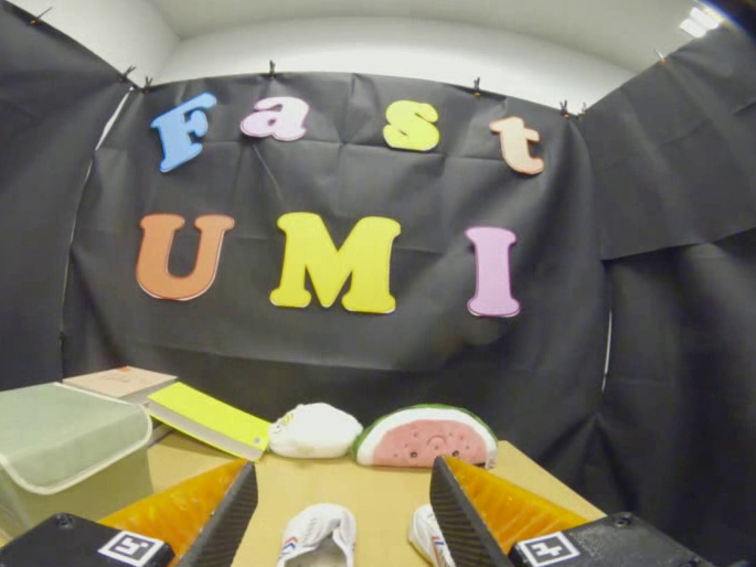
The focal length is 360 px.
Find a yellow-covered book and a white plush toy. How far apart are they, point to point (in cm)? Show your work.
Yellow-covered book: at (184, 408), depth ≈ 63.9 cm
White plush toy: at (317, 430), depth ≈ 66.7 cm
Gap in the image plane ≈ 27.1 cm
Depth gap = 66.7 − 63.9 = 2.8 cm
Total distance = √(gap in the image plane² + depth gap²) = √(27.1² + 2.8²) = 27.2 cm
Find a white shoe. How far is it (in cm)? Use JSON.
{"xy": [321, 532], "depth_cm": 31.3}
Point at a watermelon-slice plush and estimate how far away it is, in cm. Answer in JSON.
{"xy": [424, 432], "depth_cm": 65.1}
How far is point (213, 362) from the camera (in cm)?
96.5
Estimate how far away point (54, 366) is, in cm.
87.5
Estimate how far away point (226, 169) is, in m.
1.010
